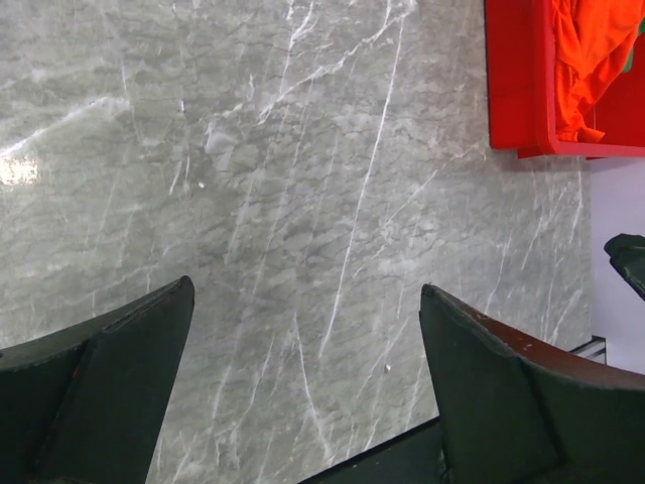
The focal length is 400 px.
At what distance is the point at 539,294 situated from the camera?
52.8 cm

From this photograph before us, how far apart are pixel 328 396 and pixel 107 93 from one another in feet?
0.948

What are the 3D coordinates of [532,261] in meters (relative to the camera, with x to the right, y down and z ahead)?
(0.279, 0.022, 0.516)

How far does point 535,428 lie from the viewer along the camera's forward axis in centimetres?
6.9

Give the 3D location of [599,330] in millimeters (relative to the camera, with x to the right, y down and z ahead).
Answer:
(452, 139, 634)

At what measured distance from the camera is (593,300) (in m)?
0.615

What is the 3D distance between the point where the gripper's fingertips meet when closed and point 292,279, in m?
0.177

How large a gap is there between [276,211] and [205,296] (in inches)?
3.38

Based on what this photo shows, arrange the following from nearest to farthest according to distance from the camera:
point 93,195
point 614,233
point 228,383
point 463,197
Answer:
point 93,195, point 228,383, point 463,197, point 614,233

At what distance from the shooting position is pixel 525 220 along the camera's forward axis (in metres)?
0.504

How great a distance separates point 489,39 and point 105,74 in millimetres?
402

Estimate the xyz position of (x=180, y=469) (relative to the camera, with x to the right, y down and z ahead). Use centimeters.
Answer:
(-10.1, 16.2, 28.2)

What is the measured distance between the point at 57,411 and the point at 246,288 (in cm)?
23.0

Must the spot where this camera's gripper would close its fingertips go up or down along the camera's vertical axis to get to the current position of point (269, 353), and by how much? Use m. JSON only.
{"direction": "down", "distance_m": 0.069}

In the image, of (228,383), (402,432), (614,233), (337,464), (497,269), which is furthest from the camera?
(614,233)

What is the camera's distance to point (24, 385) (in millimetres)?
66

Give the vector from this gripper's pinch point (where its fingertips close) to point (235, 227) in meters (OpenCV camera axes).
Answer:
(-0.059, -0.031, 0.148)

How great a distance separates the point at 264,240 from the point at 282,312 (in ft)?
0.199

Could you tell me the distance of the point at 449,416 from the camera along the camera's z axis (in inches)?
4.46

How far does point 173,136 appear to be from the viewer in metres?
0.271

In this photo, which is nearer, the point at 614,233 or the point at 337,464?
the point at 337,464

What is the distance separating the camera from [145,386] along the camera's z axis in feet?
0.361

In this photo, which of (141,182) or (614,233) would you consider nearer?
(141,182)

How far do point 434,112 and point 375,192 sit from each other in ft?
0.384

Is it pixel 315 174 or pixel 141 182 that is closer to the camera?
pixel 141 182

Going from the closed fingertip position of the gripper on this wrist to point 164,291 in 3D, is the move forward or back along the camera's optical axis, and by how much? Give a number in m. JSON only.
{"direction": "back", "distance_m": 0.021}

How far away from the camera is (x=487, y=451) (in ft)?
0.290
